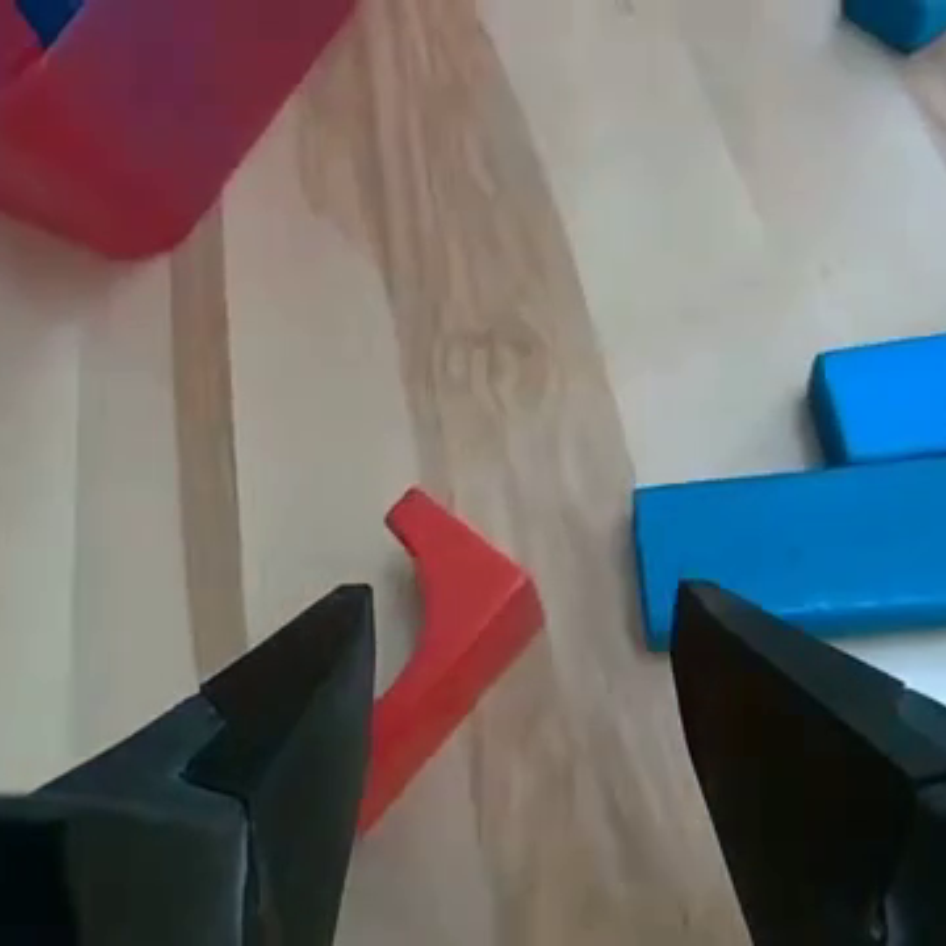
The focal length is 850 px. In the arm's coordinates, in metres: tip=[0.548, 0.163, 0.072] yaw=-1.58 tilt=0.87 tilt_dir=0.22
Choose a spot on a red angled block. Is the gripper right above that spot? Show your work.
Red angled block: pixel (482, 605)
Where the gripper would land: (581, 721)
Offset right in the picture ≈ -0.012 m
Offset up in the picture ≈ 0.015 m
Picture right, in the arm's axes = (cos(yaw), sin(yaw)) = (cos(-1.58), sin(-1.58)) = (-0.009, -1.000)
Picture up, in the arm's axes = (-sin(yaw), cos(yaw)) = (1.000, -0.009)
Move = offset right · picture right + offset up · picture up = -0.012 · (-0.009, -1.000) + 0.015 · (1.000, -0.009) = (0.015, 0.012) m
New position = tip + move = (0.548, 0.163) + (0.015, 0.012) = (0.563, 0.175) m
Distance to move = √(0.015² + 0.012²) = 0.019 m
Lined up (within 0.02 m)? 0.019 < 0.02, so yes
